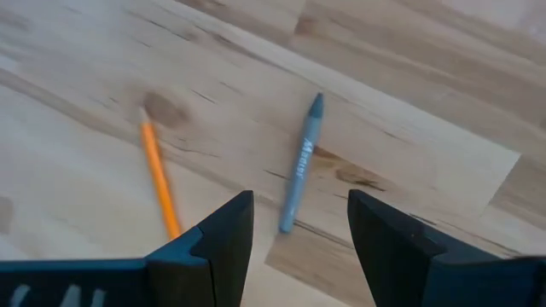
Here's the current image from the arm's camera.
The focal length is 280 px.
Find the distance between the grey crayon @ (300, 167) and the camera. 16.9 centimetres
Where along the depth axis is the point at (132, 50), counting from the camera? 17.3 centimetres
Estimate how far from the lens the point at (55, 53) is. 18.1 centimetres
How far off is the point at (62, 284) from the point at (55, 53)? 20.5 centimetres
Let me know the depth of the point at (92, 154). 19.1 centimetres
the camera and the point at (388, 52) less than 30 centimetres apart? yep
